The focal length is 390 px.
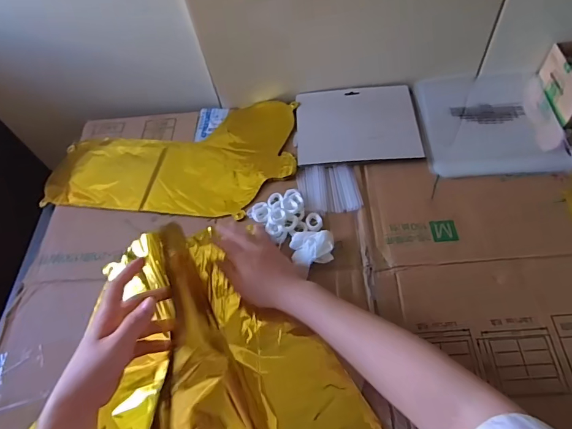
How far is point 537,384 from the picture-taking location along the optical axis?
1.419ft

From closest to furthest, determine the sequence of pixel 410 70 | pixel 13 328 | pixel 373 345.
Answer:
pixel 373 345, pixel 13 328, pixel 410 70

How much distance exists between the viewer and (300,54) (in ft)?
2.232

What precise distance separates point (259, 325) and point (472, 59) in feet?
1.819

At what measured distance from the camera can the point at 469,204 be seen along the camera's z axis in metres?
0.563

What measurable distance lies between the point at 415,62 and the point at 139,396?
59.9cm

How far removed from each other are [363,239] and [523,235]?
0.707 ft

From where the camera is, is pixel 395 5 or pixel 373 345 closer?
pixel 373 345

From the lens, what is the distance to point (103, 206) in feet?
2.041

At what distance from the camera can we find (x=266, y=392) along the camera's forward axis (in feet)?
1.513

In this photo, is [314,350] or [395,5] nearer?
[314,350]

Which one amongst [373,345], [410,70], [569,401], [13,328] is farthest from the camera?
[410,70]

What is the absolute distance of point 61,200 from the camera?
0.644 meters

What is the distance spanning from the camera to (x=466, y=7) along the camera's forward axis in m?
0.556

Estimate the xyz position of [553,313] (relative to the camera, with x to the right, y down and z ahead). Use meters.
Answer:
(0.328, 0.121, 0.469)

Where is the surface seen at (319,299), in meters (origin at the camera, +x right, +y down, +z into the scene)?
(0.037, 0.093, 0.431)

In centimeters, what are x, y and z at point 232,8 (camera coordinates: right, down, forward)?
(-8.8, -34.0, 65.3)

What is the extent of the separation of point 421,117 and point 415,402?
0.462 m

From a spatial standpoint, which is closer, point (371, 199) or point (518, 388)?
point (518, 388)

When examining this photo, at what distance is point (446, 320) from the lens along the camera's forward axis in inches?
18.75

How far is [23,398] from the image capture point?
499 millimetres

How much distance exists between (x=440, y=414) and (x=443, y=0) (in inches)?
20.68

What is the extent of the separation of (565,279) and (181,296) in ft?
1.547
